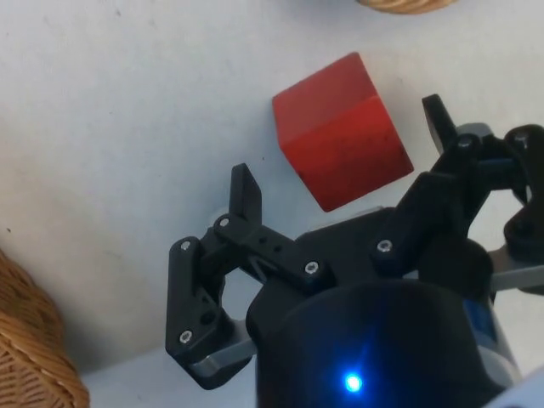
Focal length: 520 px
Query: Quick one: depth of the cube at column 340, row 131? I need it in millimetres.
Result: 232 millimetres.
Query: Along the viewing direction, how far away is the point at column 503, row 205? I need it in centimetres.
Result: Estimated at 33.4 centimetres.
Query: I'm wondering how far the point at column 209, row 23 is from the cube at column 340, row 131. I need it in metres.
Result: That's roughly 0.082 metres.
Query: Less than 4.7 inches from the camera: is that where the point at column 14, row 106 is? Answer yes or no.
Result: no
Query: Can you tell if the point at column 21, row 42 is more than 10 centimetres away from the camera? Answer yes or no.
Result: yes
